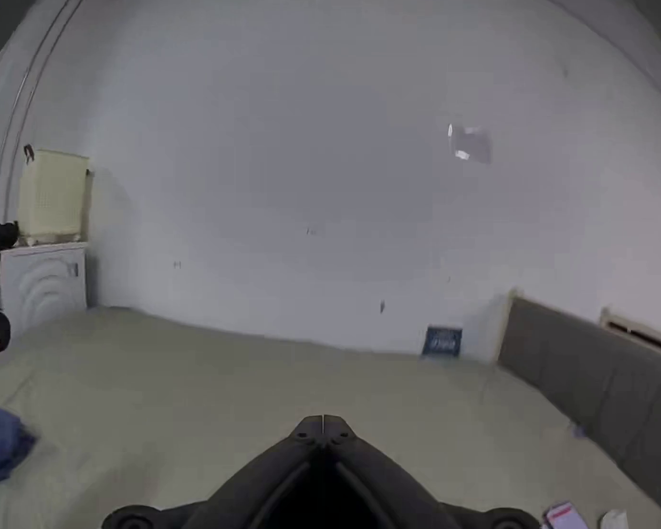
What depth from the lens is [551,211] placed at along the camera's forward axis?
108.5 centimetres

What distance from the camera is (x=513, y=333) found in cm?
95.1

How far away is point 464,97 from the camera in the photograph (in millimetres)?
1083

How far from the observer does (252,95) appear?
1.12 meters

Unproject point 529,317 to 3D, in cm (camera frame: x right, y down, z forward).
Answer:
(79.0, 18.2, 87.4)

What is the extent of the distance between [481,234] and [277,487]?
128.1cm

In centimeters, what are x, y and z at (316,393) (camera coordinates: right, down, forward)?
(-4.0, 35.8, 69.7)

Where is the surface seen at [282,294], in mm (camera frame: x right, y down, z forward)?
(-207, 126, 1147)

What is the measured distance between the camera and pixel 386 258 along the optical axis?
1129 mm

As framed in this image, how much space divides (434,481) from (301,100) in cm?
141.5

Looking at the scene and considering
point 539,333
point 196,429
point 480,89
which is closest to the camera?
point 196,429

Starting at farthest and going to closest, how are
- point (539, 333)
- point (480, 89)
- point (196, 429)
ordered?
point (480, 89)
point (539, 333)
point (196, 429)

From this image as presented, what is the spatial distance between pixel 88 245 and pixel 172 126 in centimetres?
84.4

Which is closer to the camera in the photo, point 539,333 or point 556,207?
point 539,333

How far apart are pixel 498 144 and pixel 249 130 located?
3.842ft

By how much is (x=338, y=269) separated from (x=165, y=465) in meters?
0.93

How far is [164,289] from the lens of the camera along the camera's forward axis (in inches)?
46.00

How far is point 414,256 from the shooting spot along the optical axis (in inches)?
44.29

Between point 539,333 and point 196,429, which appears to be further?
point 539,333

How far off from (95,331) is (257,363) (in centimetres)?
72.0

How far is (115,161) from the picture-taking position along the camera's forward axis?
1161mm

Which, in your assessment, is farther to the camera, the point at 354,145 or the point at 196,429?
the point at 354,145

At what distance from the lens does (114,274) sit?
3.880 feet
